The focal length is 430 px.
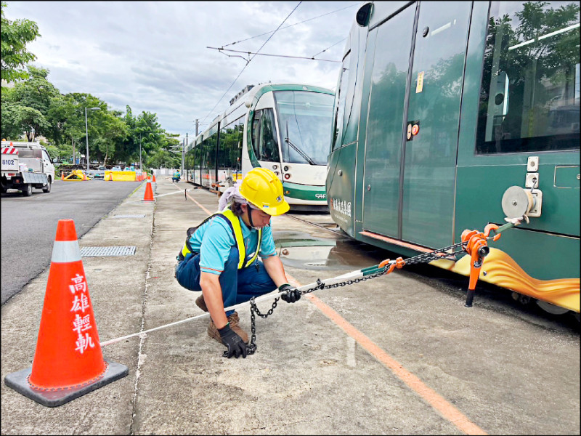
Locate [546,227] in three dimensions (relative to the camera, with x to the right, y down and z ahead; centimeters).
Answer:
(159, 6, 268)

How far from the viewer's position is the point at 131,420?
2006 mm

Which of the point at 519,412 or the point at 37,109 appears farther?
the point at 37,109

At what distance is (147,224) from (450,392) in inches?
304

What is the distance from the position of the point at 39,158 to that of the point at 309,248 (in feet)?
45.5

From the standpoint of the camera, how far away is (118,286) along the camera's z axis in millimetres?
4277

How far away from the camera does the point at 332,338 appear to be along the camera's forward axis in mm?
3029

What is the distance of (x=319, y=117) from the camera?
37.1 feet

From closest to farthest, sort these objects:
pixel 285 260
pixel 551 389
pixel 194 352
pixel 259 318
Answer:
pixel 551 389 < pixel 194 352 < pixel 259 318 < pixel 285 260

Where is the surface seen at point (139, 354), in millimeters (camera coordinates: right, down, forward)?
(-948, 856, 2719)

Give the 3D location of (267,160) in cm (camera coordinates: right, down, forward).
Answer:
(-62, -153, 1163)

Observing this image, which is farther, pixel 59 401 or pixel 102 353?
pixel 102 353

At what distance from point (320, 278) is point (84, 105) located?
3.24m

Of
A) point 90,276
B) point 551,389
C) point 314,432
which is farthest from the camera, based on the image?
point 90,276

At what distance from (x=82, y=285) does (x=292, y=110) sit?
953 centimetres

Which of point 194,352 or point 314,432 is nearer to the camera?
point 314,432

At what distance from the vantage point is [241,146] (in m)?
13.7

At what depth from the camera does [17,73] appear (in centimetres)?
390

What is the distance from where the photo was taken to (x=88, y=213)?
35.6 ft

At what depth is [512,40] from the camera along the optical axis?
103 inches

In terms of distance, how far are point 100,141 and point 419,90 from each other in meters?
30.5

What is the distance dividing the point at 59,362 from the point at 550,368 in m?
2.75

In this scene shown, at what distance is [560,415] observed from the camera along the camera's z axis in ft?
6.54
